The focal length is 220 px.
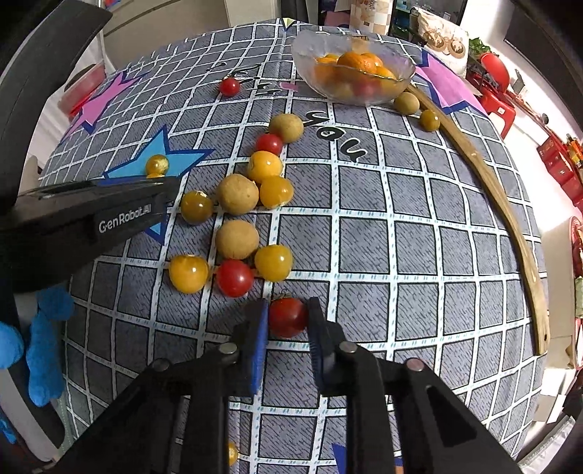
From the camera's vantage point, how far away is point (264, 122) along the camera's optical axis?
0.571 feet

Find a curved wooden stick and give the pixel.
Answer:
(503, 204)

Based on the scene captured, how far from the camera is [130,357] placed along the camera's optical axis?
119 millimetres

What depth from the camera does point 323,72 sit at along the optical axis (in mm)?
143

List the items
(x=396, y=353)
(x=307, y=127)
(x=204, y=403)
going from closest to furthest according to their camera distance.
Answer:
(x=204, y=403) → (x=396, y=353) → (x=307, y=127)

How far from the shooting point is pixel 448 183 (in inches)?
5.79

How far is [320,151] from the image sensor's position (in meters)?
0.161

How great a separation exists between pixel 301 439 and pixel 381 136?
23.5cm

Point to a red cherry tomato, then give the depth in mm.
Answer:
(287, 316), 111 mm

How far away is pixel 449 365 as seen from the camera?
0.355 feet

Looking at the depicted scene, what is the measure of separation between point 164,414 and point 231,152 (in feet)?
0.569

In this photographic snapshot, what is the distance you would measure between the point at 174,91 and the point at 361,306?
312 mm

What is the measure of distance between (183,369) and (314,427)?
92 mm

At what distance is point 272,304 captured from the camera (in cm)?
11.7

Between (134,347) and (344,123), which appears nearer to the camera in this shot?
(134,347)

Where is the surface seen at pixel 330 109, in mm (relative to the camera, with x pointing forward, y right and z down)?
(178, 41, -130)

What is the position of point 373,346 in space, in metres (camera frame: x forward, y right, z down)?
(0.118, 0.052, 0.058)

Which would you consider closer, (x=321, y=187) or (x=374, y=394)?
(x=374, y=394)

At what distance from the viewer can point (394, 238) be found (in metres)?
0.137
